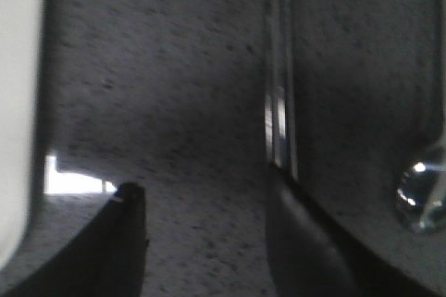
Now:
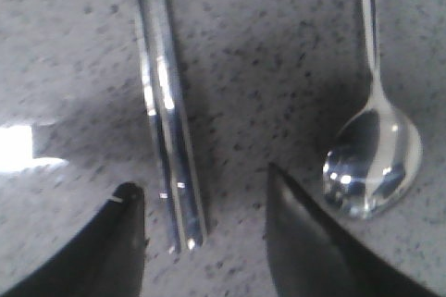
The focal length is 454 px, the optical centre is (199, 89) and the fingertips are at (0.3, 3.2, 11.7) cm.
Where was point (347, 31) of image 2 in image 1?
[425, 84]
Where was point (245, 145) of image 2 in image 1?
[336, 163]
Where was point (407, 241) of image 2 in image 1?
out of view
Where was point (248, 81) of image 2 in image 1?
[344, 114]
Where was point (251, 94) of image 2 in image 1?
[345, 124]
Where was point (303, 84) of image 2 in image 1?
[387, 121]
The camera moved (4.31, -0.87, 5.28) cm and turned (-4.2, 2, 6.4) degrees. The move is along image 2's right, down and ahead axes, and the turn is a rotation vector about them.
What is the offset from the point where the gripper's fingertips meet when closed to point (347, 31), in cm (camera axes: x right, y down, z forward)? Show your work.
In image 1: (425, 84)
Lens distortion: small
With the camera's turn undone = (425, 84) rotated by (4.2, -2, -6.4) degrees = (403, 27)
Shift in x = 403 - 347 = 56 px
Pixels from centre = 403 - 199 = 204 px
Depth = (focal length * move right - pixels from centre * move ahead) / shift = (454 * 4.31 - 204 * 5.28) / 56 = (1956.74 - 1077.12) / 56 = 879.62 / 56 = 15.7 cm
Right of the camera = (x - centre x) * depth / focal length = (347 - 199) * 15.7 / 454 = 5.1 cm
Down from the camera = (y - centre y) * depth / focal length = (31 - 89) * 15.7 / 454 = -2.0 cm
Offset = (right, down, depth) - fingertips = (5.1, -2.0, 15.7) - (0.3, 3.2, 11.7) = (4.8, -5.2, 4.0) cm
Between the fingers? no
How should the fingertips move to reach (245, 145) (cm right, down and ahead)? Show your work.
In image 1: (336, 163)
Lens distortion: small
With the camera's turn undone = (336, 163) rotated by (4.2, -2, -6.4) degrees = (323, 114)
Shift in x = 323 - 245 = 78 px
Pixels from centre = 323 - 199 = 124 px
Depth = (focal length * move right - pixels from centre * move ahead) / shift = (454 * 4.31 - 124 * 5.28) / 78 = (1956.74 - 654.72) / 78 = 1302.02 / 78 = 16.7 cm
Right of the camera = (x - centre x) * depth / focal length = (245 - 199) * 16.7 / 454 = 1.7 cm
Down from the camera = (y - centre y) * depth / focal length = (145 - 89) * 16.7 / 454 = 2.1 cm
Offset = (right, down, depth) - fingertips = (1.7, 2.1, 16.7) - (0.3, 3.2, 11.7) = (1.4, -1.1, 5.0) cm
Between the fingers? no
